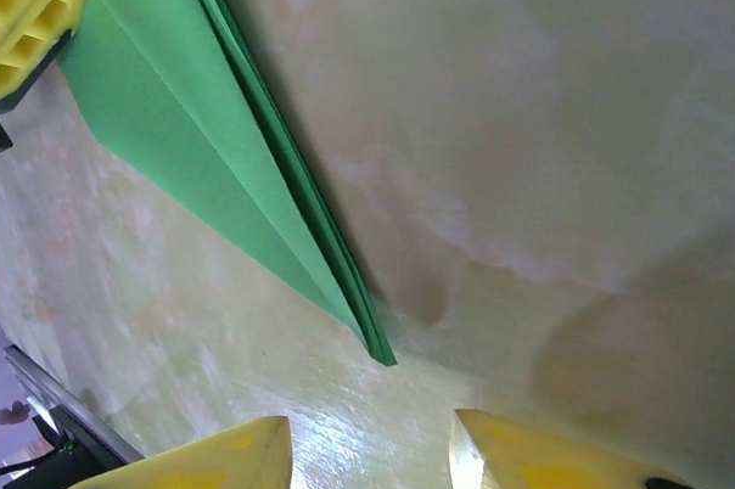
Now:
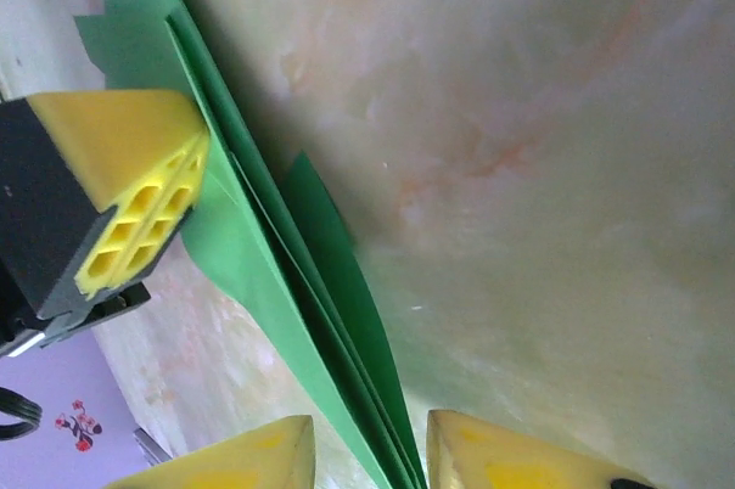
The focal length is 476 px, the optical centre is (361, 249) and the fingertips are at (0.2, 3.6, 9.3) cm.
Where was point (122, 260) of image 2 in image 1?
out of view
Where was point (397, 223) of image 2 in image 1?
[281, 10]
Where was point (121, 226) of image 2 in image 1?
out of view
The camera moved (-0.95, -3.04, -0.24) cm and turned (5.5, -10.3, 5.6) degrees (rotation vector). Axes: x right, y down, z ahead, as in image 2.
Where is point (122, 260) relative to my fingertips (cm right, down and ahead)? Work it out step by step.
Match in image 1: out of view, so can't triangulate
Depth ≈ 14.6 cm
Right of the camera = (x - centre x) · depth / focal length = (122 - 361) · 14.6 / 476 = -7.3 cm
Down from the camera = (y - centre y) · depth / focal length = (260 - 249) · 14.6 / 476 = 0.3 cm
Offset = (right, down, depth) - fingertips = (-7.3, 0.3, 14.6) - (0.2, 3.6, 9.3) = (-7.5, -3.3, 5.3) cm
Between the fingers? no
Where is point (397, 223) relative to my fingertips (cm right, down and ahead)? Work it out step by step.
Match in image 1: (281, 10)
Lens distortion: small
Corrected for the turn = (281, 10) rotated by (-5.5, 10.3, -5.6) degrees = (349, 73)
Parallax in y = 73 - 223 = -150 px
Pixels from centre = 73 - 249 = -176 px
Depth = (focal length · move down - pixels from centre · move ahead) / parallax = (476 · (-3.04) - (-176) · (-0.24)) / (-150) = (-1447.04 - 42.24) / (-150) = -1489.28 / (-150) = 9.9 cm
Right of the camera = (x - centre x) · depth / focal length = (397 - 361) · 9.9 / 476 = 0.7 cm
Down from the camera = (y - centre y) · depth / focal length = (223 - 249) · 9.9 / 476 = -0.5 cm
Offset = (right, down, depth) - fingertips = (0.7, -0.5, 9.9) - (0.2, 3.6, 9.3) = (0.5, -4.1, 0.6) cm
Between the fingers? no
